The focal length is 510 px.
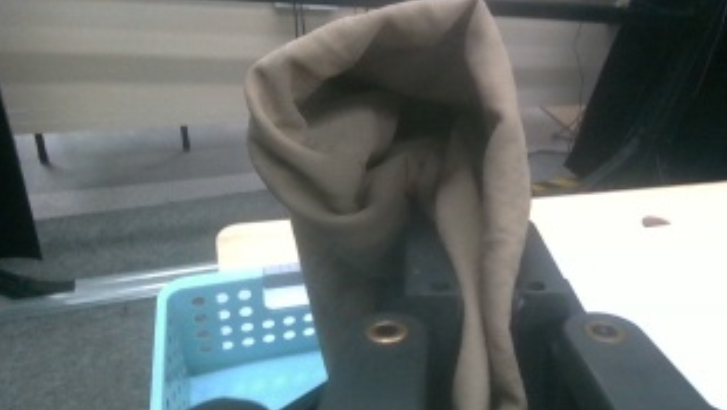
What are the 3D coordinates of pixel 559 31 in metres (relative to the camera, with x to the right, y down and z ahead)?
(0.685, -0.607, 1.727)

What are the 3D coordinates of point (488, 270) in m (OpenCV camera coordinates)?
(0.021, 0.011, 0.081)

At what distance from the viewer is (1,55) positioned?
126.3 cm

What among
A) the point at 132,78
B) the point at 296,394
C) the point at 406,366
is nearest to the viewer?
the point at 406,366

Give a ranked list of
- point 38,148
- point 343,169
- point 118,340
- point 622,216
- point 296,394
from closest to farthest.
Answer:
point 343,169
point 296,394
point 622,216
point 118,340
point 38,148

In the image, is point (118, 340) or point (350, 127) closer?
point (350, 127)

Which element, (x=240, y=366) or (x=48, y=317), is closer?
(x=240, y=366)

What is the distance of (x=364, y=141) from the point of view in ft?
0.341

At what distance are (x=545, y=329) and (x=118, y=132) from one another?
201.9cm

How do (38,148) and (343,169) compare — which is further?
(38,148)

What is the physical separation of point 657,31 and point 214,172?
1.442 metres

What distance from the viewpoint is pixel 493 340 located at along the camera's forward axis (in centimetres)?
7.8

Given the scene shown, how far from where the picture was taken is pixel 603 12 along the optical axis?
1275 millimetres

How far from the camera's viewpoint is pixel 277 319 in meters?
0.382

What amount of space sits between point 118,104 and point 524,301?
1.510m

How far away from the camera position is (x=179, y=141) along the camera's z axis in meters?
1.870

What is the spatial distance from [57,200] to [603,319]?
1.746m

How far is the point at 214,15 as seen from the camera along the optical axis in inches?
53.20

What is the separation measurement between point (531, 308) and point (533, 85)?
1.922 metres

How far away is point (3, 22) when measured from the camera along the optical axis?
1228 mm

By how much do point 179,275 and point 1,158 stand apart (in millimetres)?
458

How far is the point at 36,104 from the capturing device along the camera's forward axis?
134.5 cm

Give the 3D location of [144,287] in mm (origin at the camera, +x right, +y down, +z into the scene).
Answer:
(-535, 204, 1309)
